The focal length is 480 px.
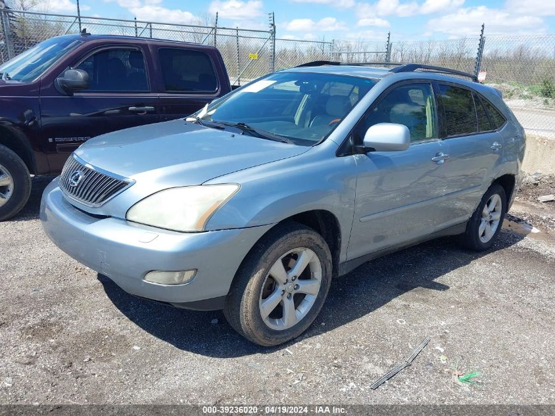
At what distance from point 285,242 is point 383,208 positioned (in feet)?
3.21

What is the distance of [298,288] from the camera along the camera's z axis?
10.3 feet

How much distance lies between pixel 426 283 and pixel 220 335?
1.94 m

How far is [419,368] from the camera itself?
2988 mm

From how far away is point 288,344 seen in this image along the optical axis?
10.3ft

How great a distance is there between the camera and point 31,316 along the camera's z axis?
326cm

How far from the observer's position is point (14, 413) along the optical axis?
2.38 meters

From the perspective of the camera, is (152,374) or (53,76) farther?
(53,76)

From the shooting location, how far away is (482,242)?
195 inches

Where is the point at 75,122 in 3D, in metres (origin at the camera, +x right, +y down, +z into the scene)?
(-2.20, -0.93, 5.27)

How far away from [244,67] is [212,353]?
13408mm

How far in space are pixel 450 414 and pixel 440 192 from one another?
1942 millimetres

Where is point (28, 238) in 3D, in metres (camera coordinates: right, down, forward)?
(-2.37, 0.29, 4.62)

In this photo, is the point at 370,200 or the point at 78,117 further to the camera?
the point at 78,117

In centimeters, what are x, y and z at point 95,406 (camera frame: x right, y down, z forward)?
(-93, 101, 247)

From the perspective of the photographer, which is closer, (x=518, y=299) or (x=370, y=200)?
(x=370, y=200)

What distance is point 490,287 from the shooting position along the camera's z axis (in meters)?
4.22

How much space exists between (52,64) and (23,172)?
1.24 m

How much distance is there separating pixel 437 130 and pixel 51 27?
1153 centimetres

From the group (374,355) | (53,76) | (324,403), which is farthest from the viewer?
(53,76)

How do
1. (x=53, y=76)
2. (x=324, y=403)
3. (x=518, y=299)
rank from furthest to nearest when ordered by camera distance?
(x=53, y=76), (x=518, y=299), (x=324, y=403)

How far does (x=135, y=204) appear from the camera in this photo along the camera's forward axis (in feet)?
8.81

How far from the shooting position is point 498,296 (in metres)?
4.05
